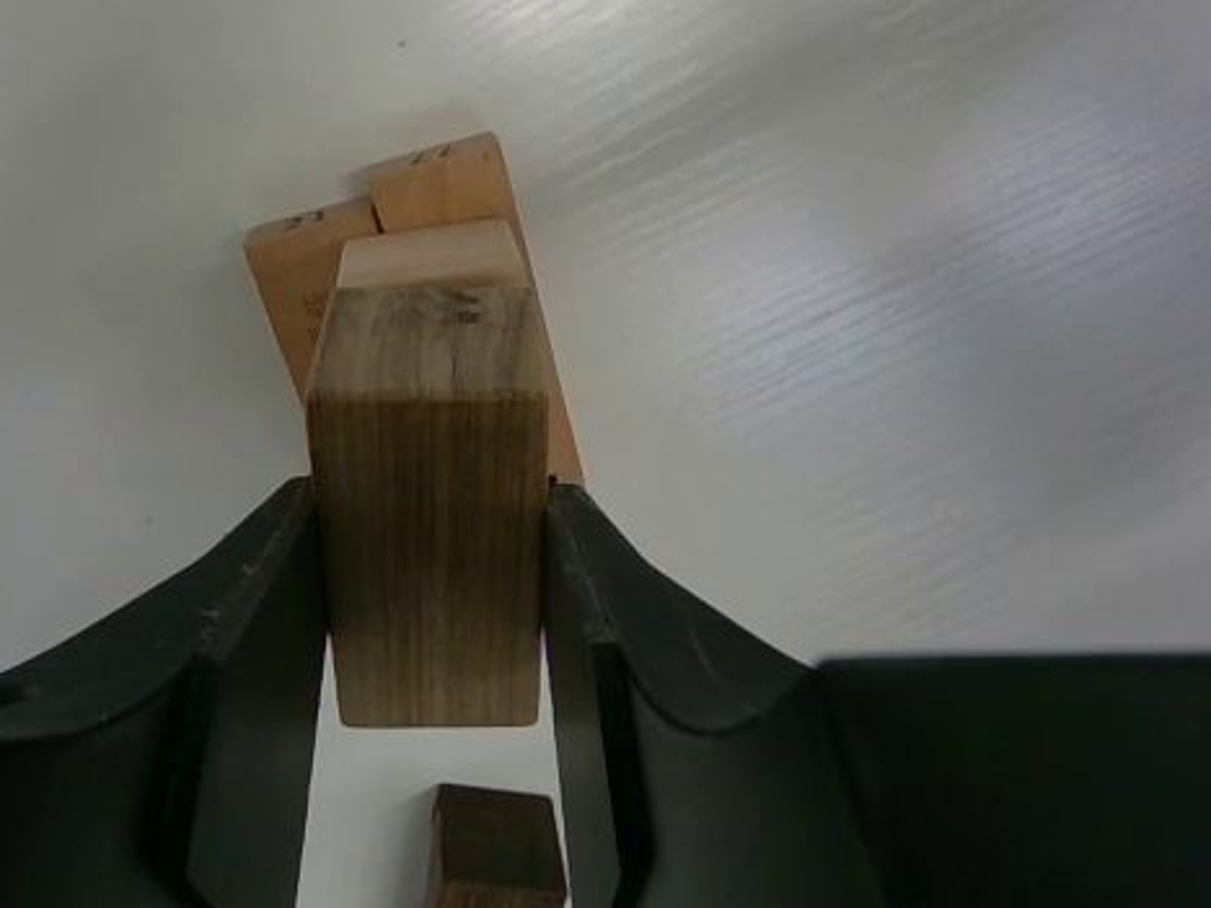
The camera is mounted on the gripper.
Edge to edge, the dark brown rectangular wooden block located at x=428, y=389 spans 3 cm.
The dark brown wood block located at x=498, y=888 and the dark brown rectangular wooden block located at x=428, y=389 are 16 cm apart.
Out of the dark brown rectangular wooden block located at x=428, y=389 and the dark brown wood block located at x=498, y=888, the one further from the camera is the dark brown wood block.
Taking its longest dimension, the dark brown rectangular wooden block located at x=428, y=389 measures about 6 cm.
